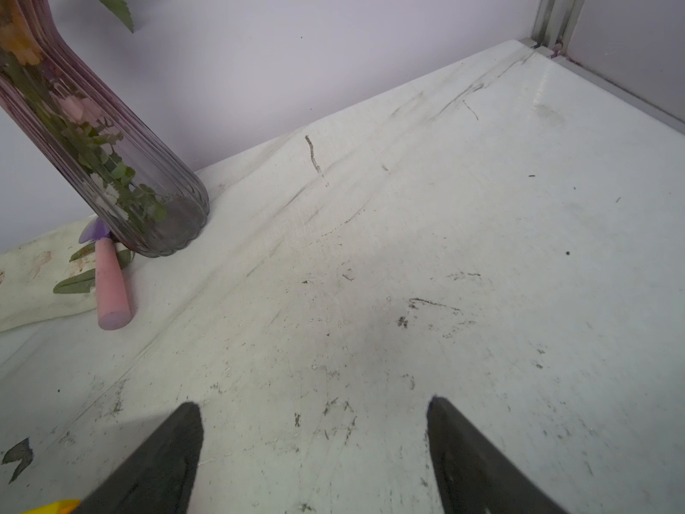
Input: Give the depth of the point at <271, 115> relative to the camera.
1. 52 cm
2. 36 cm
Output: 2
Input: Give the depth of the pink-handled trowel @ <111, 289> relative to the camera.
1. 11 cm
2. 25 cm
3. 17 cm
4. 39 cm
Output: 2
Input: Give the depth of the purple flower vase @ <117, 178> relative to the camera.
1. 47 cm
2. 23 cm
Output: 2
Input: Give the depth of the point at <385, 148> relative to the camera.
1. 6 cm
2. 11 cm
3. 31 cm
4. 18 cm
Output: 3
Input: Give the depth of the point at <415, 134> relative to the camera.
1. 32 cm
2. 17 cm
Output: 1
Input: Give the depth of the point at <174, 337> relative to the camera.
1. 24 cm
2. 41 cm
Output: 1
